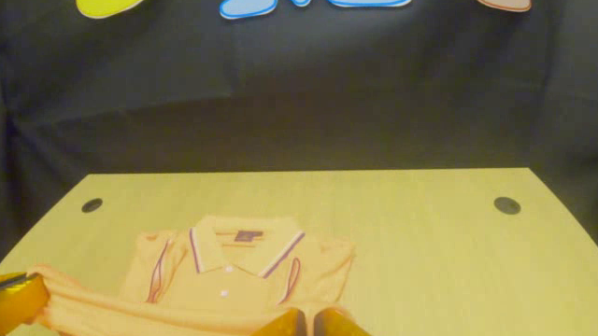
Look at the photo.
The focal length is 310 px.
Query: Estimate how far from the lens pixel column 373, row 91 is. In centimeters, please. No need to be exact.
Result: ~54 cm
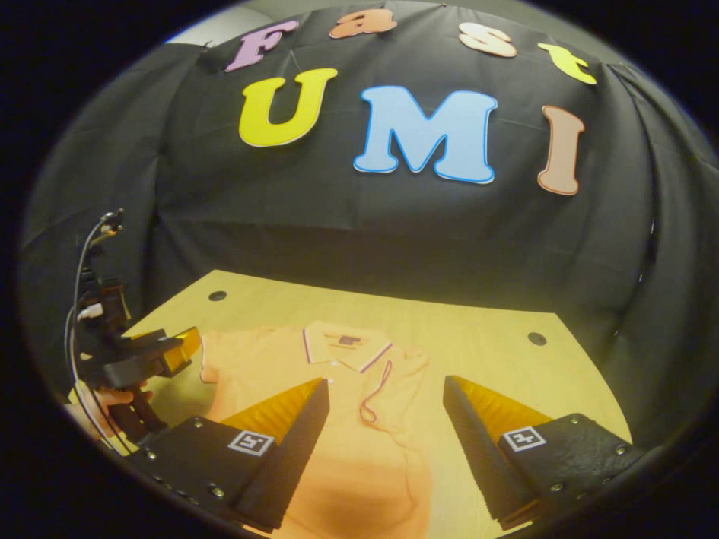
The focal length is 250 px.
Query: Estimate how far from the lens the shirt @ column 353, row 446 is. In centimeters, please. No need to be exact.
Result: ~24 cm
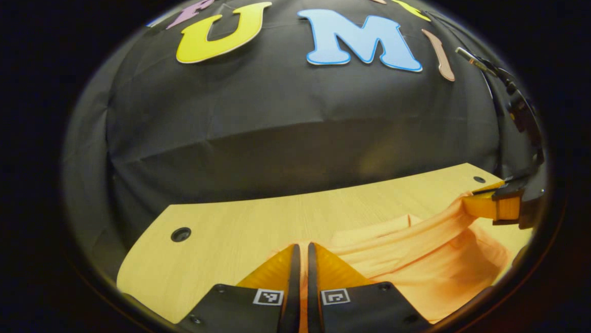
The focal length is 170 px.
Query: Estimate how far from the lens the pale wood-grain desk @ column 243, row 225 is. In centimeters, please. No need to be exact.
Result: ~30 cm
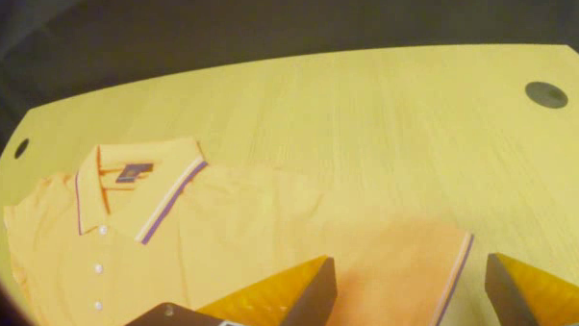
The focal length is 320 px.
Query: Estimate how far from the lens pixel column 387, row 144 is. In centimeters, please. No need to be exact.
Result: ~25 cm
